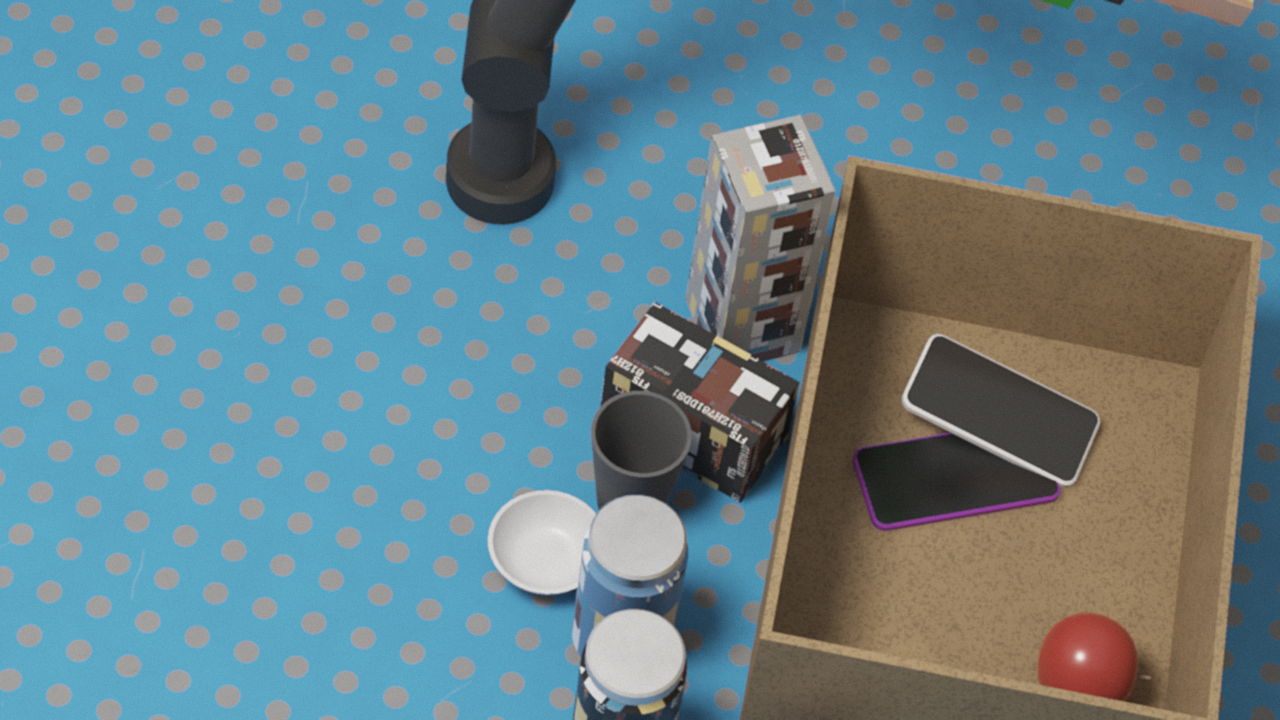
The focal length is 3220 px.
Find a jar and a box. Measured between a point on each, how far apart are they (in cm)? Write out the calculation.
Jar: pixel (631, 669), depth ≈ 209.5 cm
Box: pixel (710, 395), depth ≈ 229.2 cm
Gap across the image ≈ 18.5 cm
Depth gap = 229.2 − 209.5 = 19.7 cm
Distance = √(gap across the image² + depth gap²) = √(18.5² + 19.7²) = 27.0 cm
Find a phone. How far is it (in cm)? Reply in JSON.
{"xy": [943, 482], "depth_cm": 234.6}
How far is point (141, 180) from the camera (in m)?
2.450
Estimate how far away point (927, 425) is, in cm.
238.2
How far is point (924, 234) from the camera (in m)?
2.353
